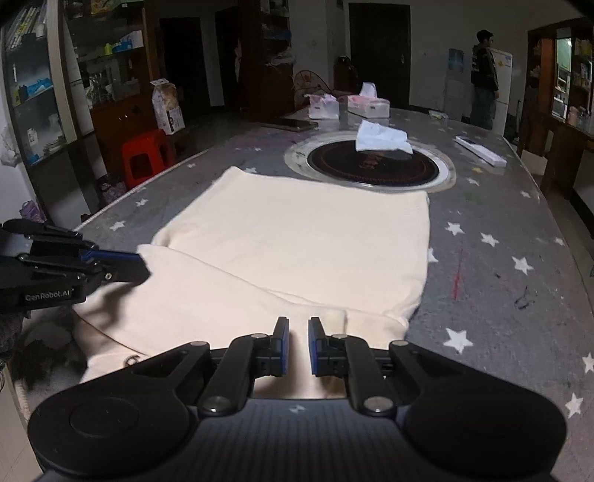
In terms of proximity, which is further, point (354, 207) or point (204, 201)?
point (204, 201)

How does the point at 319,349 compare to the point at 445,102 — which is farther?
the point at 445,102

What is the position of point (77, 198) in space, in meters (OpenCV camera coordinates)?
(-1.545, -0.408, 1.463)

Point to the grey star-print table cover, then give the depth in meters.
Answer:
(501,282), 0.213 meters

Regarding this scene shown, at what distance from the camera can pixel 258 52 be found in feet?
9.503

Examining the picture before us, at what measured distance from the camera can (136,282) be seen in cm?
20.8

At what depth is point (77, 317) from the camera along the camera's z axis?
191mm

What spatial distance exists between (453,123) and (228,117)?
13.161 feet

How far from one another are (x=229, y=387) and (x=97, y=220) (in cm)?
43.0

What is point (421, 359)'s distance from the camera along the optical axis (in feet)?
0.248

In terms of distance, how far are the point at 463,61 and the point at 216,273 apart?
4.880m

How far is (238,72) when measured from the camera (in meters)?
3.247

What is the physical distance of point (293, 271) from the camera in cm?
23.4

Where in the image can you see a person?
(483, 78)

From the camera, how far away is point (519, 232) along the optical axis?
0.273m

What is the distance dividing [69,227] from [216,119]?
10.475ft

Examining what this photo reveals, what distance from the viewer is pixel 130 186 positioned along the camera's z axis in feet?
5.542

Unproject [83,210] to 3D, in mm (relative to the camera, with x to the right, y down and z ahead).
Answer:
(-1533, -335, 1531)

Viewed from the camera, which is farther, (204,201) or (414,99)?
(414,99)
